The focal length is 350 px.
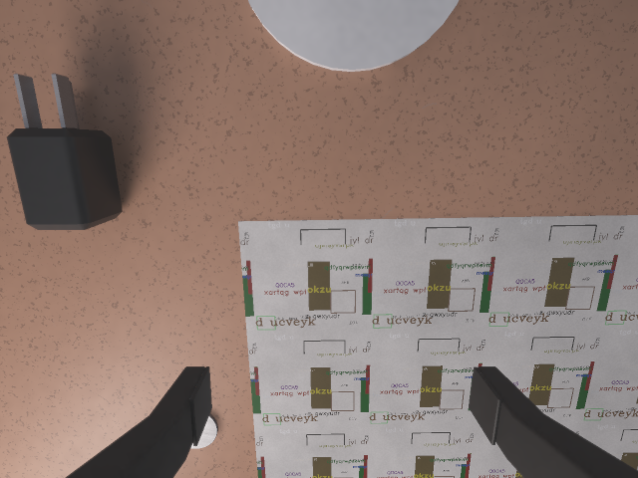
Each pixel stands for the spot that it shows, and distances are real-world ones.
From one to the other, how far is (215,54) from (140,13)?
0.031 meters

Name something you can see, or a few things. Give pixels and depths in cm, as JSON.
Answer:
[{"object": "plug", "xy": [62, 164], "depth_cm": 12.1}]

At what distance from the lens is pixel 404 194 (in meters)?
0.151

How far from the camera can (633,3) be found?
133mm

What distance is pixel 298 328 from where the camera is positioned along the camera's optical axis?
16.8 centimetres

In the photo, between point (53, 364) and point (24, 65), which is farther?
point (53, 364)

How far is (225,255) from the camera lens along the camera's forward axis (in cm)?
15.8

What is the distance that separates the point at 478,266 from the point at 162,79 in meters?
0.155

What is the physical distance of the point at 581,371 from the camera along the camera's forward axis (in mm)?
175

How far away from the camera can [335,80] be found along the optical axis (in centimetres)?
13.9

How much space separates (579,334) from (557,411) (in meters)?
0.045

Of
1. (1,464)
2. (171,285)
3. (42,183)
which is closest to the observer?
(42,183)

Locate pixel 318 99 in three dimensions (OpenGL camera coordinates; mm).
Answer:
(0, 56, -141)

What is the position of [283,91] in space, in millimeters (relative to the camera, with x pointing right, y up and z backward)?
(-14, 59, -140)

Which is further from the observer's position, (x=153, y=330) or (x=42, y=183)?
(x=153, y=330)

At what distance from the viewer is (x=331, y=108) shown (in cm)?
14.2

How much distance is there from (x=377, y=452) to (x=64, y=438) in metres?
0.164

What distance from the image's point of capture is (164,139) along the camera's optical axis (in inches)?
5.71
